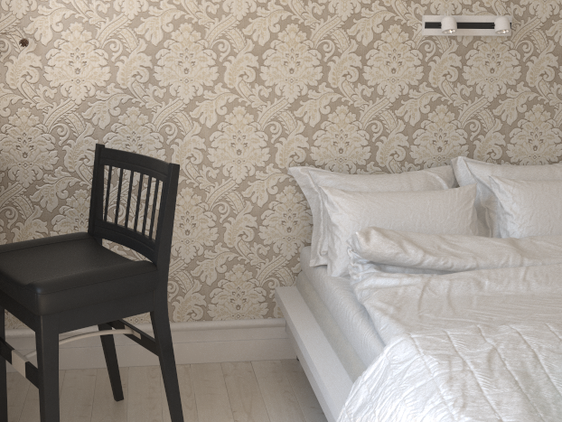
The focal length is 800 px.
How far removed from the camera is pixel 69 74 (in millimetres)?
2662

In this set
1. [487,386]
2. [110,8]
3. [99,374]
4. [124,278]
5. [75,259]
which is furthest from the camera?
[99,374]

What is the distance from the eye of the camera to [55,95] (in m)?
2.67

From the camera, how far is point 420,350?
69.9 inches

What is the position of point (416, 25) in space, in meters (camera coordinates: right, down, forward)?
(0.49, -0.66, 2.83)

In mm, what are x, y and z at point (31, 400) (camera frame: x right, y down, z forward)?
(-826, 625, 2651)

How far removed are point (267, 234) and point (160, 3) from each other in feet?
2.98

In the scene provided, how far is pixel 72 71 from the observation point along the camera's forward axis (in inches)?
105

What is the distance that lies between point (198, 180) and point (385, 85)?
0.75 metres

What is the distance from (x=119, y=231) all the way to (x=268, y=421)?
0.76 m

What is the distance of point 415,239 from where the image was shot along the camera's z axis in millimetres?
2508

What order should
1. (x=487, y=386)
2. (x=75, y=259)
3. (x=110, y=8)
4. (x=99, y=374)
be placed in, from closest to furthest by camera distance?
(x=487, y=386) → (x=75, y=259) → (x=110, y=8) → (x=99, y=374)

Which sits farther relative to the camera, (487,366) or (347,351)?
(347,351)

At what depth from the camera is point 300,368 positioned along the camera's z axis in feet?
9.69

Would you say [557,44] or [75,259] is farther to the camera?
[557,44]

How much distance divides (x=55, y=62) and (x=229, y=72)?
60cm

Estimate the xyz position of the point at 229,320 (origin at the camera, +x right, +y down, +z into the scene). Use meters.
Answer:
(-0.19, 0.40, 2.96)

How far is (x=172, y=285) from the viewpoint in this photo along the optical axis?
2897mm

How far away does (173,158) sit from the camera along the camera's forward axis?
279cm

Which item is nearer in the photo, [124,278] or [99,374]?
[124,278]

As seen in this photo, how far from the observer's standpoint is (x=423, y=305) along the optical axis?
2212 mm

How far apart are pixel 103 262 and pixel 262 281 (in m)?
0.84

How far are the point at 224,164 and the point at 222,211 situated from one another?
171mm
